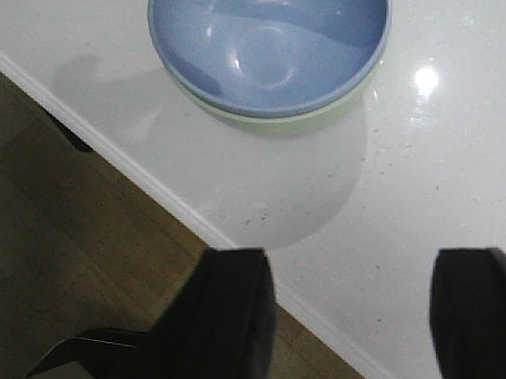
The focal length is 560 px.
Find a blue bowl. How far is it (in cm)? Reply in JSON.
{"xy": [269, 15], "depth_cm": 37.3}
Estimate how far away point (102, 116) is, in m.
0.37
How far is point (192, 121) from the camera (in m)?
0.36
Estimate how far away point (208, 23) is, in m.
0.35
